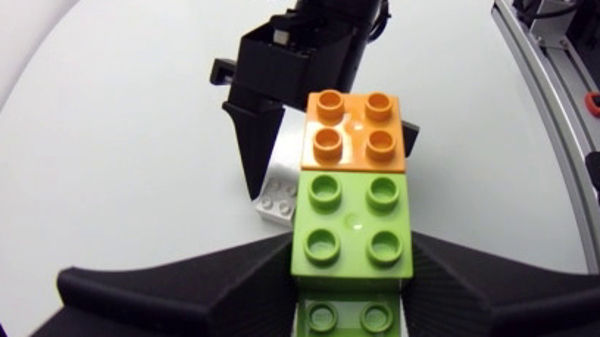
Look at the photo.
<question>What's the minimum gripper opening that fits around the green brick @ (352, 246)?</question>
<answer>0.032 m</answer>
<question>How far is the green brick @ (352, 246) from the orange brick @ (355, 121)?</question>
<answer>0.045 m</answer>
